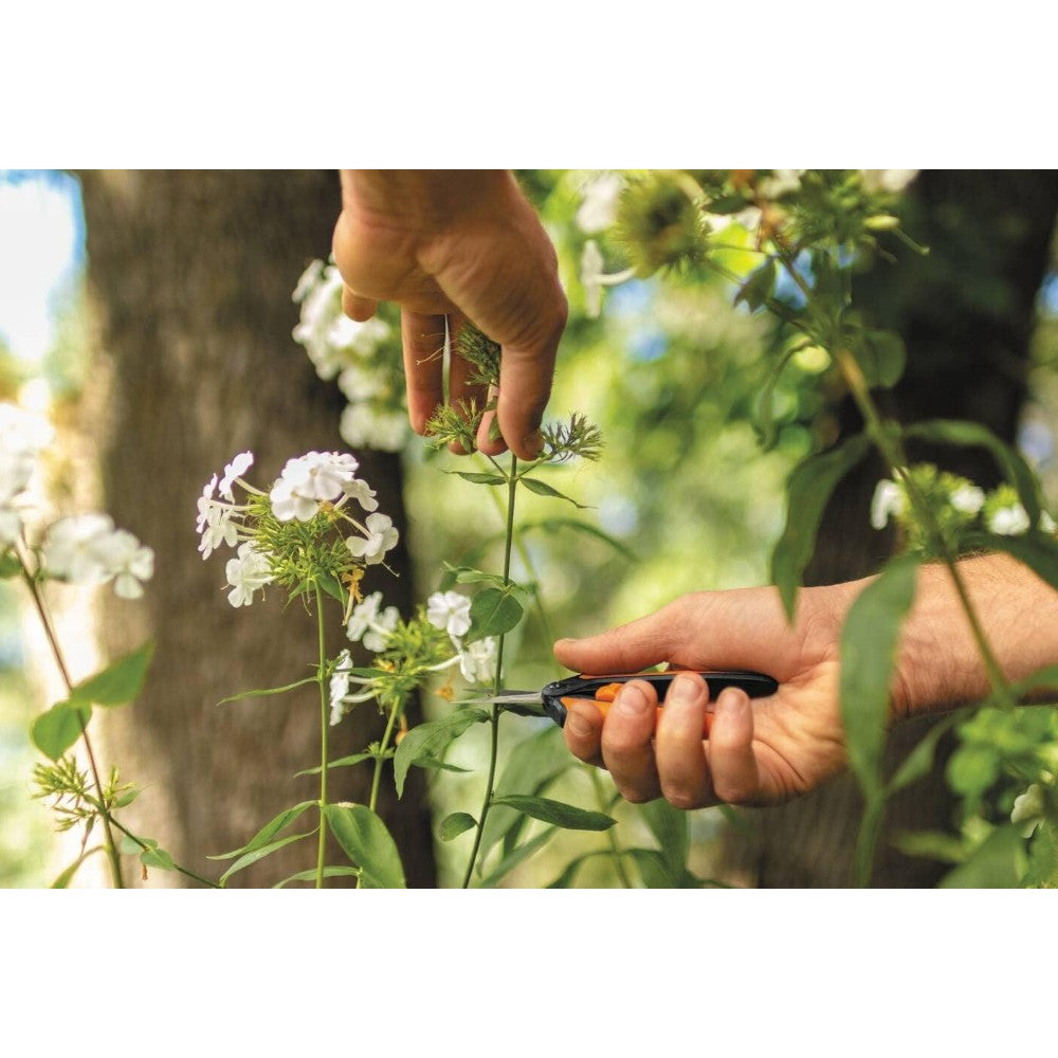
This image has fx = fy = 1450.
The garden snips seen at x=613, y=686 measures 1 in across.
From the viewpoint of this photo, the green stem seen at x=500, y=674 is 30 in away.
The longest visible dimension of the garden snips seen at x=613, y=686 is 6 in.
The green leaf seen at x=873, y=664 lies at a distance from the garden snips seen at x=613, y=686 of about 9 in.
